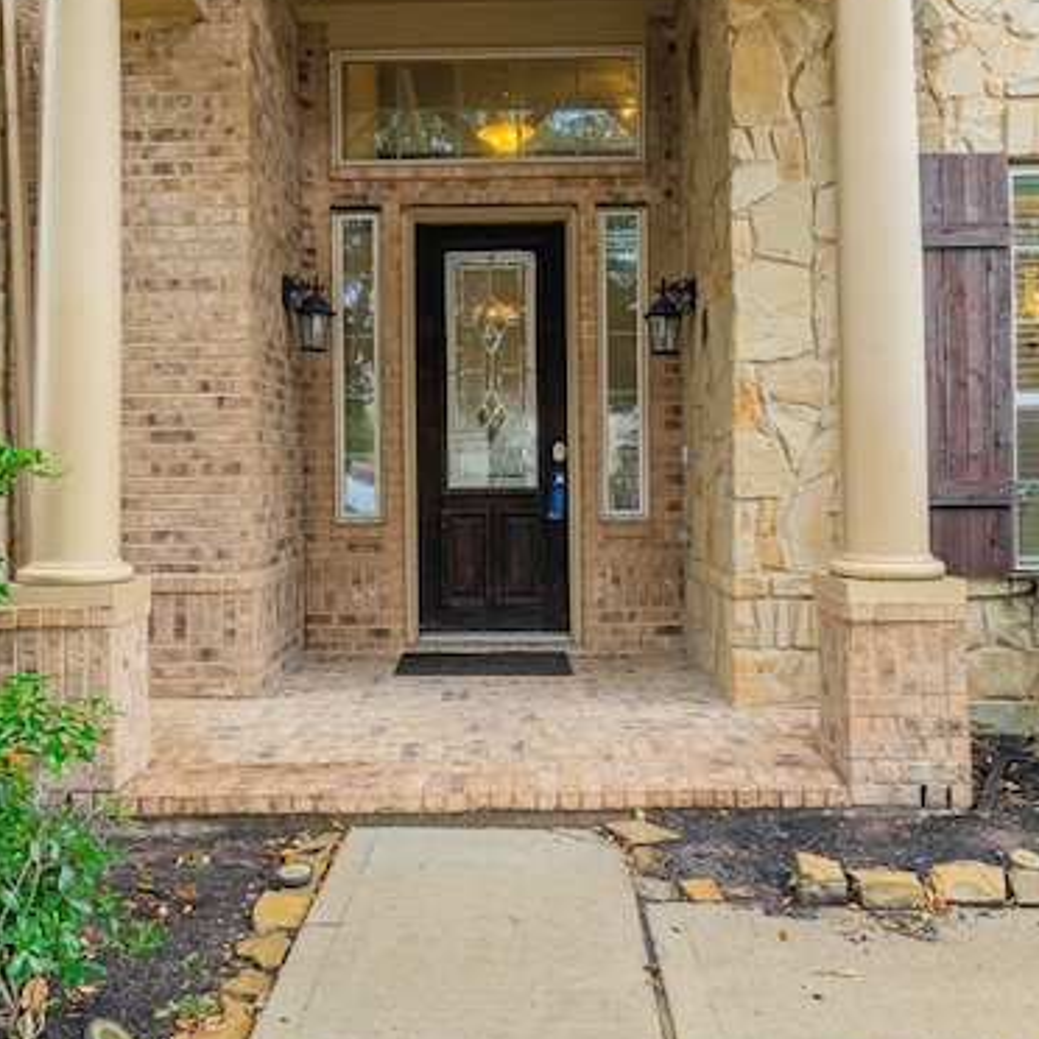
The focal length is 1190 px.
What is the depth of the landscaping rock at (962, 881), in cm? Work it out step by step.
Edges: (926, 884), (1007, 884)
True size ≈ 23.3 cm
Size in the image = 1007 - 926 = 81 px
Distance = focal length × true size / size in the image = 1190 × 23.3 / 81 = 342.3 cm
